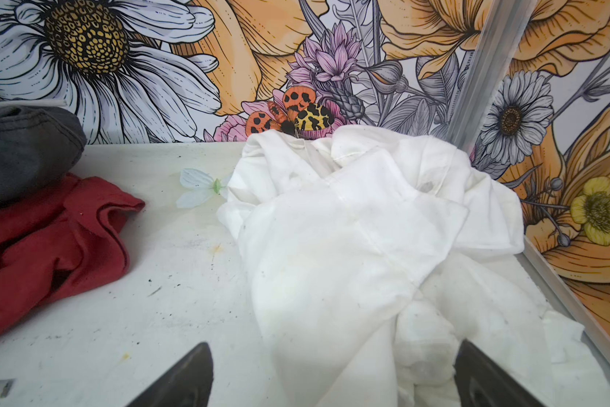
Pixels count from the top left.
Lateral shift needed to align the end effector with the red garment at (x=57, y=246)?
left by 9.0in
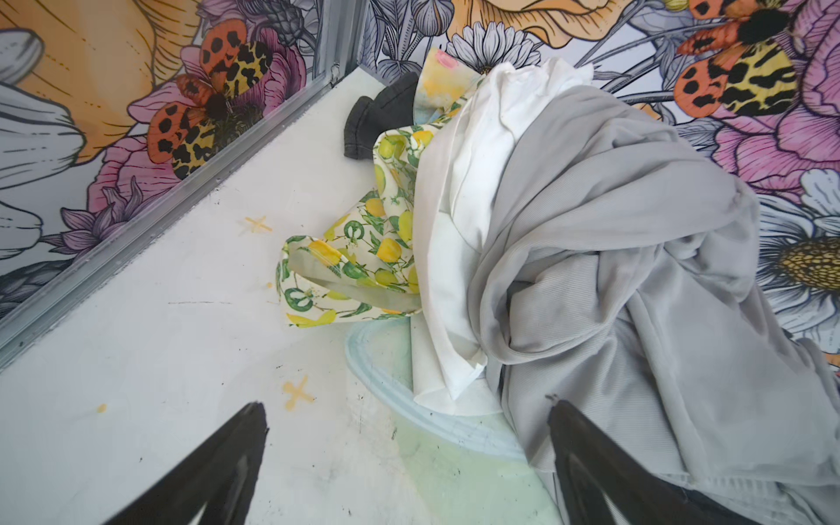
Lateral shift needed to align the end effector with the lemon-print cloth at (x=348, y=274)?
left by 1.6in
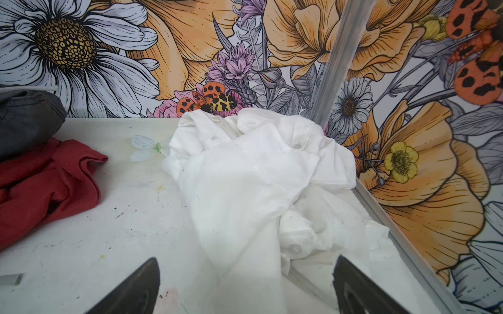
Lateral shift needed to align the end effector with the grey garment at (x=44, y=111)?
left by 10.6in
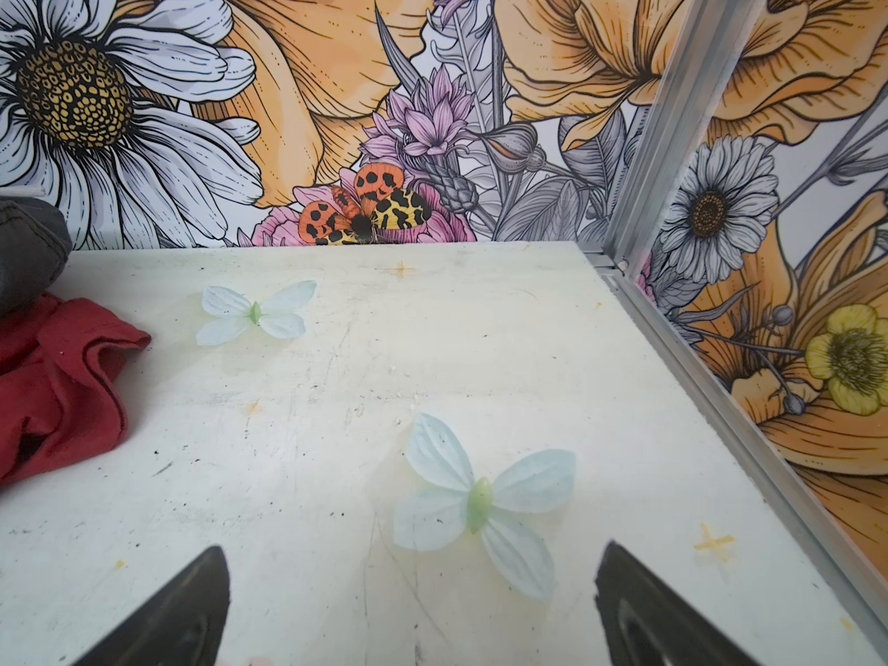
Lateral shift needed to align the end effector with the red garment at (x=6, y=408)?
left by 9.0in
